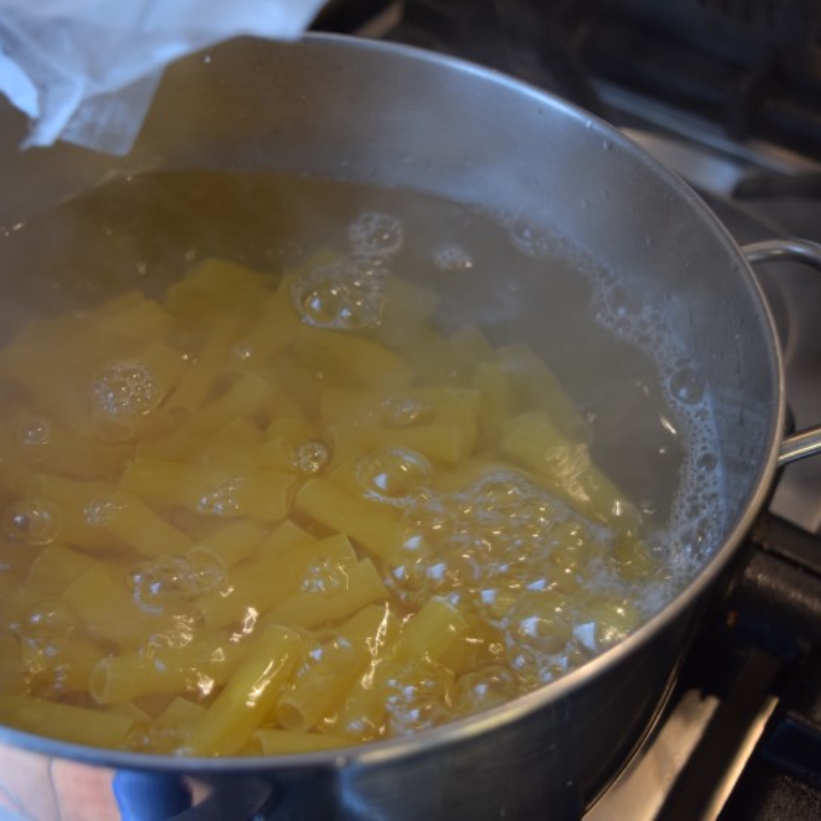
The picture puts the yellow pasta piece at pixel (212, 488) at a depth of 19.4 in.
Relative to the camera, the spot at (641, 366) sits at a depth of 21.2 in.
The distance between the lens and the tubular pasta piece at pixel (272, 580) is 18.5 in.
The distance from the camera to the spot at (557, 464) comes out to 20.0 in.
